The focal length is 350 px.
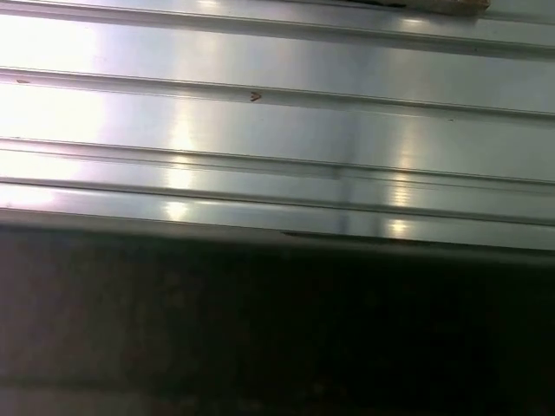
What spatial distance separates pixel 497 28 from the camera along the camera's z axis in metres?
0.197

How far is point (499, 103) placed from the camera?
0.196 m

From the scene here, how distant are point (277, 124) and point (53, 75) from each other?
0.132 m

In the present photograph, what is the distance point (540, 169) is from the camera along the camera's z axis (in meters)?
0.199

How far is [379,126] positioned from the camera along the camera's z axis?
0.199 meters

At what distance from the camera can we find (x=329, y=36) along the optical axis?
19.8cm

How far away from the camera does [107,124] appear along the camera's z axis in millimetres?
197

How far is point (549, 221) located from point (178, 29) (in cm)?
24.5

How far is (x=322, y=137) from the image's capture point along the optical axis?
199 mm

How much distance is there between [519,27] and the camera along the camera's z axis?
7.77 inches

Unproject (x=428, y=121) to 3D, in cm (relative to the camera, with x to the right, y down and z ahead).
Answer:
(8.9, -5.2, 19.8)

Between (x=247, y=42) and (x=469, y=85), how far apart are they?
0.130m

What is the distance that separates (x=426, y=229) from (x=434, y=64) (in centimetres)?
9.5

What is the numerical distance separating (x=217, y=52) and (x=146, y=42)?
0.135 feet

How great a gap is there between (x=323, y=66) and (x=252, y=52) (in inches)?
1.62

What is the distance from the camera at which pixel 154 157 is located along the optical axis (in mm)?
199

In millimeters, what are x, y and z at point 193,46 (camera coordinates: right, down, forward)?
(-47, -95, 196)

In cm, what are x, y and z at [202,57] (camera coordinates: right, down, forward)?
(-4.2, -8.8, 19.6)
